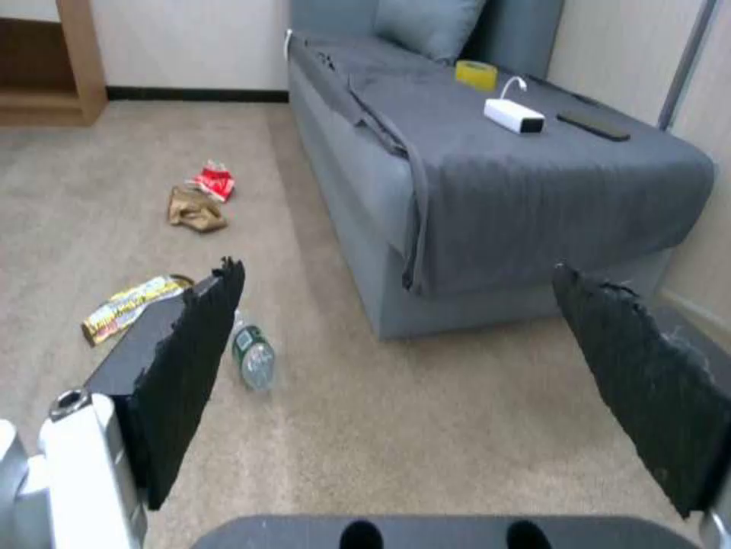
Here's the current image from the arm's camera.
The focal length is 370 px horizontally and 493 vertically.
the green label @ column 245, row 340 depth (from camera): 65 cm
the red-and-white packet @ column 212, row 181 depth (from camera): 116 cm
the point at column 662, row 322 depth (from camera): 9 cm
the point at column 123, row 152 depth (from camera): 131 cm
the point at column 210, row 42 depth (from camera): 175 cm
